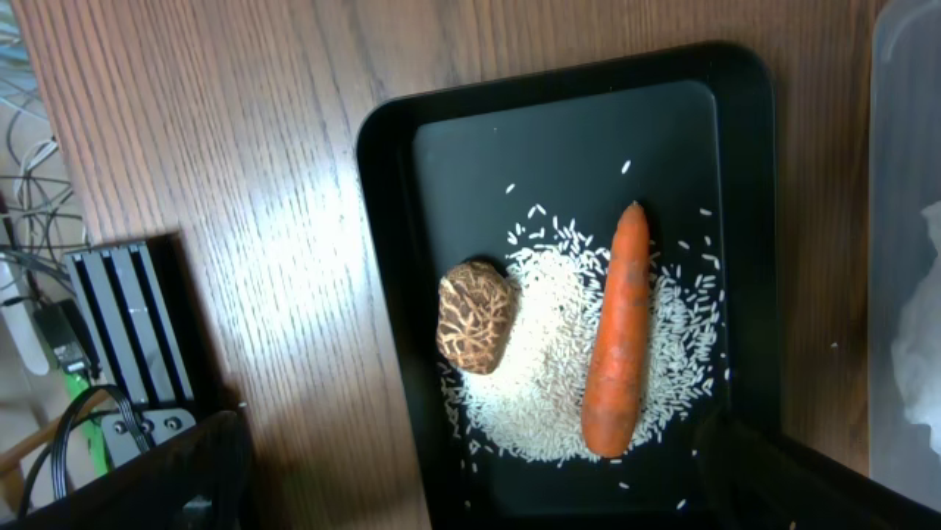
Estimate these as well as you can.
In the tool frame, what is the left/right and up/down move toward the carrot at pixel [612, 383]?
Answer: Right by 73 millimetres; down by 94 millimetres
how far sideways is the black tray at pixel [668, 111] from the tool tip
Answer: Right by 98 millimetres
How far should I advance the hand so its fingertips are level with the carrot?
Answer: 128 millimetres
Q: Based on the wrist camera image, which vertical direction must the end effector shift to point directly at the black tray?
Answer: Up
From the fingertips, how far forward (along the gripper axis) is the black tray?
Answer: 178 millimetres
